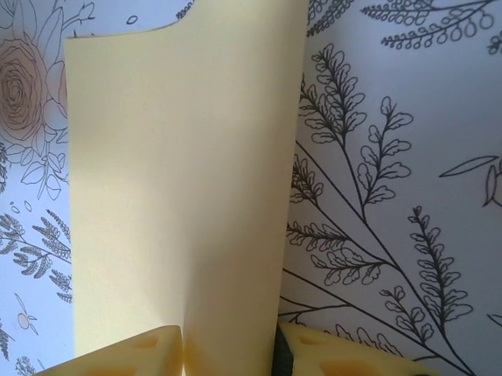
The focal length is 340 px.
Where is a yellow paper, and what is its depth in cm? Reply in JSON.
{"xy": [182, 108], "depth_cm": 9.5}
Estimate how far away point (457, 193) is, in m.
0.068
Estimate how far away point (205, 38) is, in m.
0.089
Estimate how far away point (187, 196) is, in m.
0.099
